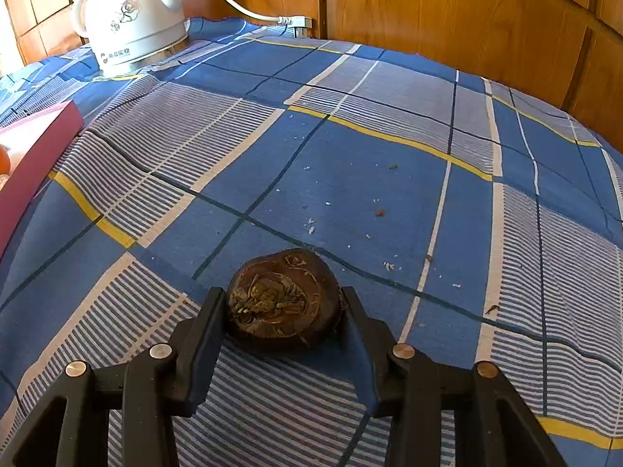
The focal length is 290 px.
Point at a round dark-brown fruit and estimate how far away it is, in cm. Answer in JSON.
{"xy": [283, 296], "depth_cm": 9.9}
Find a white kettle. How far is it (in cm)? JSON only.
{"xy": [134, 27], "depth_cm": 29.0}
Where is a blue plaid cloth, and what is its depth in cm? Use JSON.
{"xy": [479, 221], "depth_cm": 14.3}
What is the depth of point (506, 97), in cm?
24.5
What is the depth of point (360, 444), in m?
0.080
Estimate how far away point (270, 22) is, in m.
0.401
